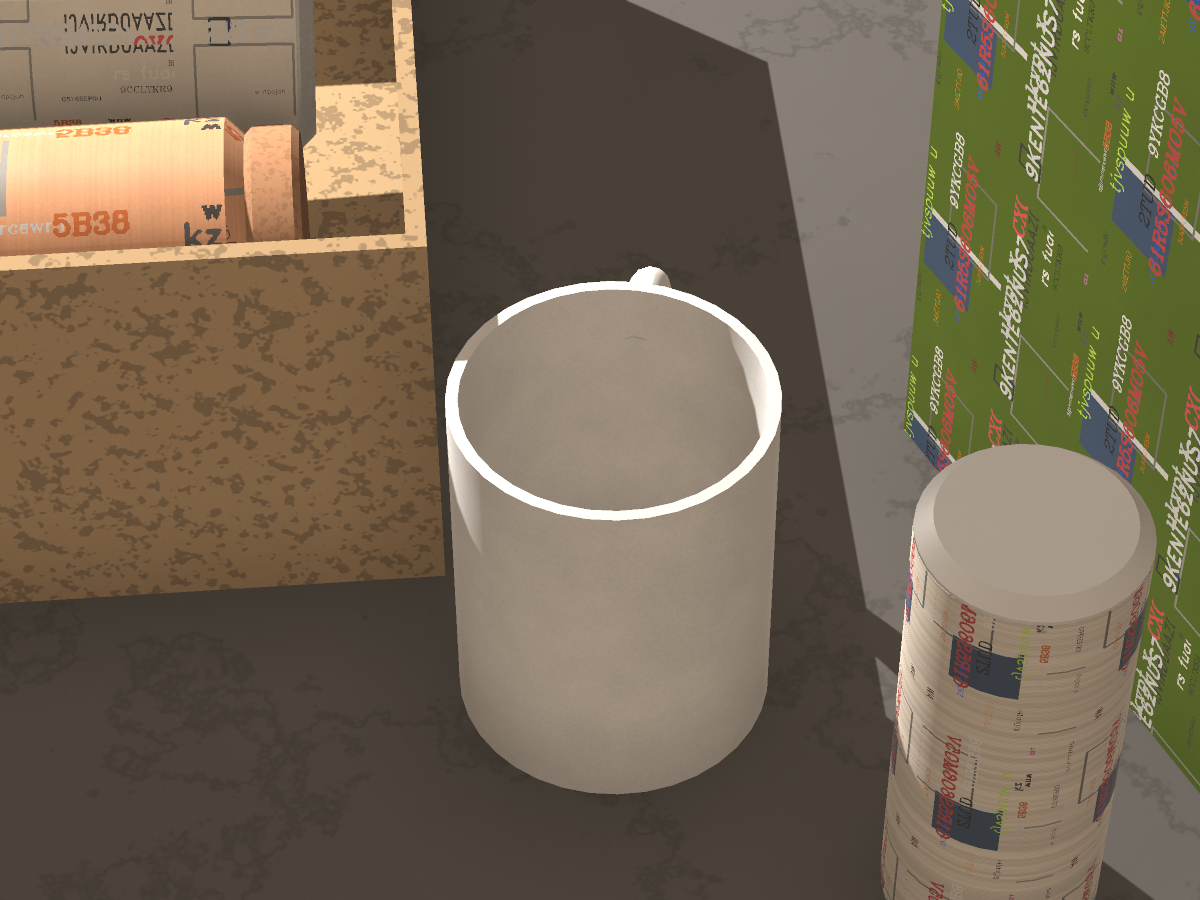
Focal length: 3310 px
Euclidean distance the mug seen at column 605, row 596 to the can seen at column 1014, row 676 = 11.1 cm.
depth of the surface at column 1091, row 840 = 77.5 cm.
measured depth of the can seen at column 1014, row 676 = 71.9 cm.
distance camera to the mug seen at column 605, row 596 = 78.4 cm.
